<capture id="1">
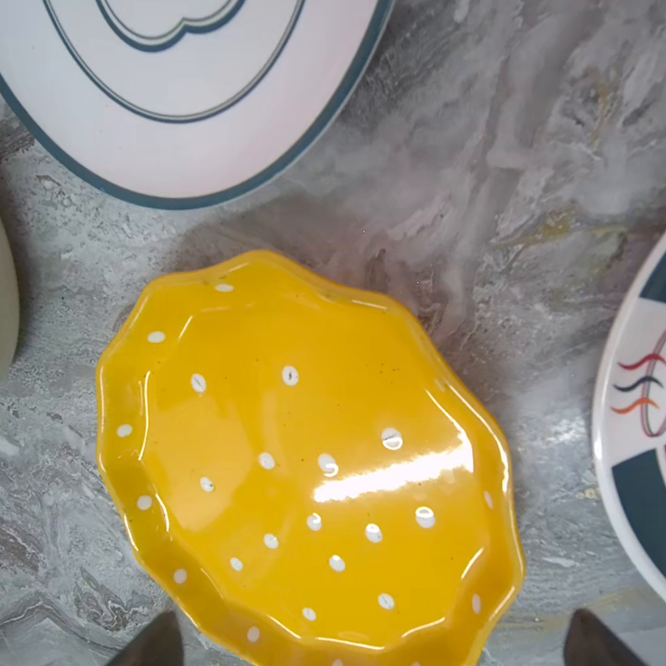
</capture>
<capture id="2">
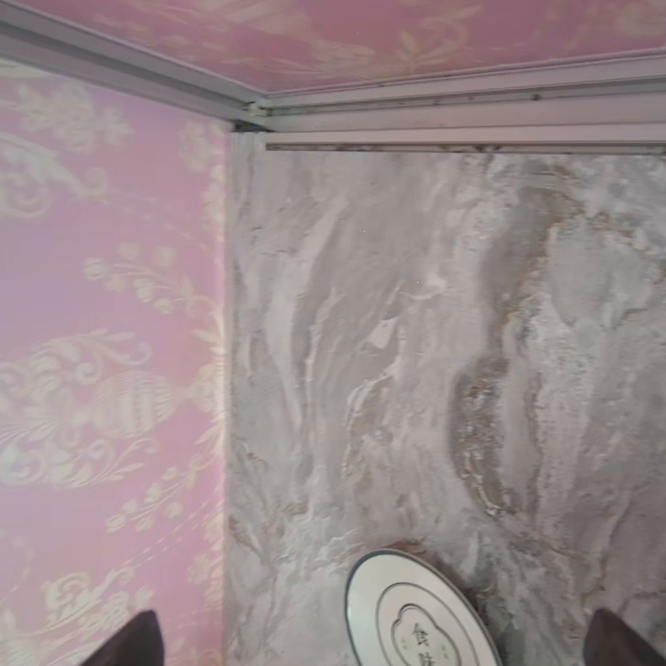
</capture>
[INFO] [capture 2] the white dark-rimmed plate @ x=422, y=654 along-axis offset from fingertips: 20.3 centimeters
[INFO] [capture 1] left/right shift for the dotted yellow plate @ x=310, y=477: Left by 2.5 centimeters
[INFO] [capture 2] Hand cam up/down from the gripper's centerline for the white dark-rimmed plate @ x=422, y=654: Down
